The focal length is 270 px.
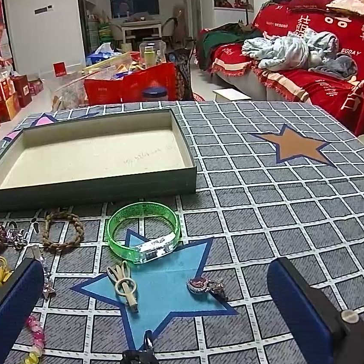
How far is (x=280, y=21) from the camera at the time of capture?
2173 millimetres

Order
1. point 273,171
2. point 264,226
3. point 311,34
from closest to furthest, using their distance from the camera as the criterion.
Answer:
point 264,226 < point 273,171 < point 311,34

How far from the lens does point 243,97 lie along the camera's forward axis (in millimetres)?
1783

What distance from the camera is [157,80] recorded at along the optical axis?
3.089 feet

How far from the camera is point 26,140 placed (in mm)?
433

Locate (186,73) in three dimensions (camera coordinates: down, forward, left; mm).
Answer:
(-480, 1102, -29)

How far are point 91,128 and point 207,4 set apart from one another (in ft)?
16.170

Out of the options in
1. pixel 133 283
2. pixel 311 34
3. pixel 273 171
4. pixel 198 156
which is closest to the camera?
pixel 133 283

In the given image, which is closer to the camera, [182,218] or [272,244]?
[272,244]

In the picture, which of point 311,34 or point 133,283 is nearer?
point 133,283

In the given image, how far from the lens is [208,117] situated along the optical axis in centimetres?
52.4

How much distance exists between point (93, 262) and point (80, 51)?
4.955m

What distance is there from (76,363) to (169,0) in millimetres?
6269

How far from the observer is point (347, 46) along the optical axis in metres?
1.376

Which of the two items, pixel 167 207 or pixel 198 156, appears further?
pixel 198 156

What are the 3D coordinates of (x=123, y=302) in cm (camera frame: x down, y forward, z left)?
(9.9, 19.8, 4.6)

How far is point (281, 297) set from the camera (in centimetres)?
9.2

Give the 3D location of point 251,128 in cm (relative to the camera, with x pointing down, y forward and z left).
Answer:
(-10.0, 47.8, -13.2)

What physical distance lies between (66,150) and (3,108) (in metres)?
2.402

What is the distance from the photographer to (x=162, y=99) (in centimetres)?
88.0

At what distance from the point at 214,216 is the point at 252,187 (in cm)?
7.4

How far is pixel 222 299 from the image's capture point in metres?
0.202

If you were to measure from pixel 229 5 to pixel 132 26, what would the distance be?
2122mm
